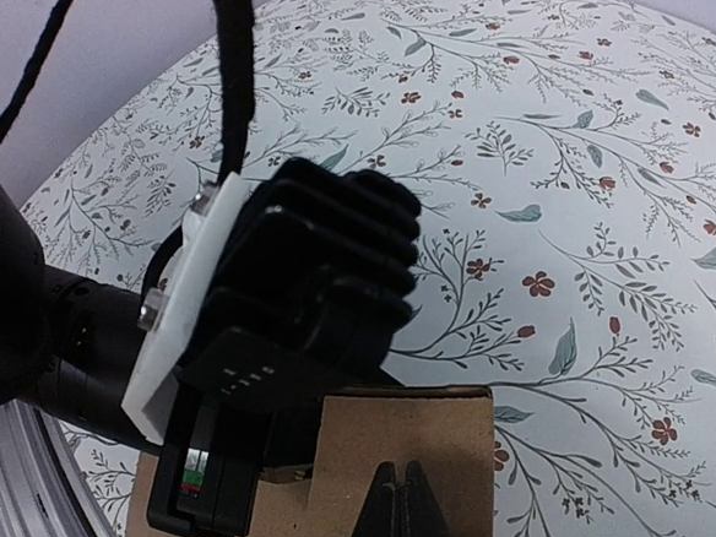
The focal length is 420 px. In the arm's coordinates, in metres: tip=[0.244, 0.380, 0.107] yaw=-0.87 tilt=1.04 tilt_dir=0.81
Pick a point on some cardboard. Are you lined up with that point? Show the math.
Cardboard: pixel (439, 427)
Where the gripper would land if lowered straight down: (438, 492)
Error right in the picture ≈ 0.009 m
Error up in the picture ≈ 0.014 m
Picture right, in the arm's axes = (cos(yaw), sin(yaw)) = (cos(-0.87), sin(-0.87)) = (0.645, -0.764)
Picture up, in the arm's axes = (-sin(yaw), cos(yaw)) = (0.764, 0.645)
Move = error right * picture right + error up * picture up = 0.009 * (0.645, -0.764) + 0.014 * (0.764, 0.645) = (0.017, 0.002) m
Goal = tip + move = (0.244, 0.380) + (0.017, 0.002) = (0.261, 0.382) m
Length of the move = sqrt(0.017^2 + 0.002^2) = 0.017 m
Lined up (within 0.02 m)? 0.017 < 0.02, so yes
